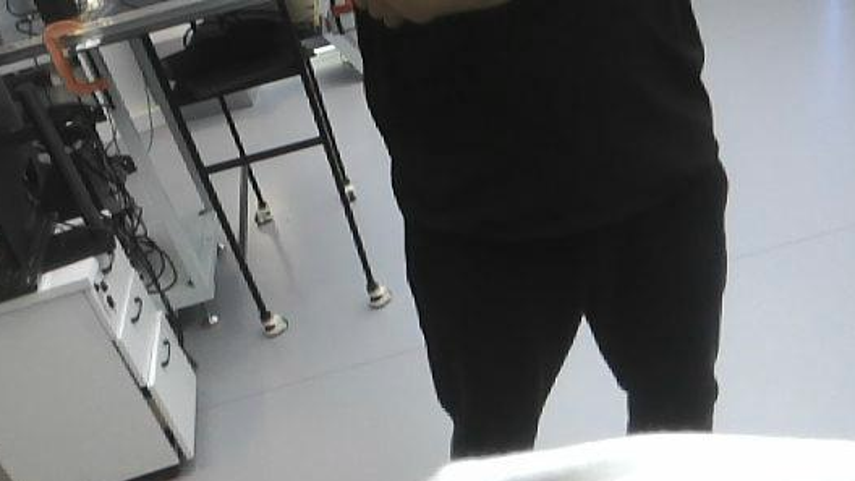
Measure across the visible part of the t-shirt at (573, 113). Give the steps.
True size ≈ 36.7 cm
Edge pixels: (382, 132), (709, 101)
Size in pixels = √((709 − 382)² + (132 − 101)²) = 328 px
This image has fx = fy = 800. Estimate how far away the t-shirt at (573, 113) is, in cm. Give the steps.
Distance = focal length × true size ÷ size in pixels = 800 × 36.7 ÷ 328 = 89.5 cm
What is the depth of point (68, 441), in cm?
206.3
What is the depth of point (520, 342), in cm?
100.2
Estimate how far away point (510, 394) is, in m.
1.060
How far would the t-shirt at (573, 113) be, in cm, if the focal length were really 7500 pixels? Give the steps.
Distance = focal length × true size ÷ size in pixels = 7500 × 36.7 ÷ 328 = 839.2 cm
